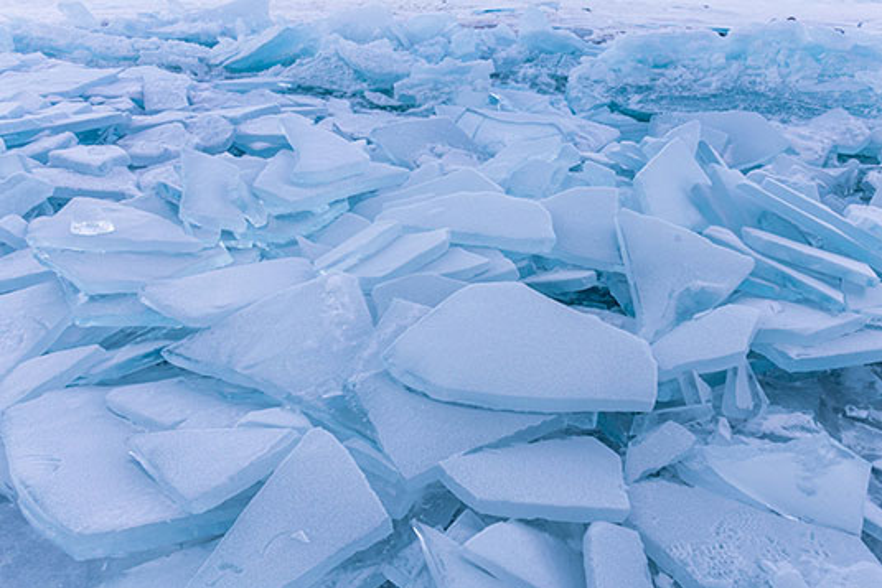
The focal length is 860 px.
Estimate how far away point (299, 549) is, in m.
2.607
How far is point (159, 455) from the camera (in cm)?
285.4
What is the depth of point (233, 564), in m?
2.601
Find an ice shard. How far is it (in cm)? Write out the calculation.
Location: (523, 356)
Endpoints: (398, 340), (655, 373)
Apparent size = sqrt((655 - 398)^2 + (373 - 340)^2) = 259 px
Physical size: about 93.1 cm
Distance = focal length * physical size / apparent size = 860 * 93.1 / 259 = 309.1 cm
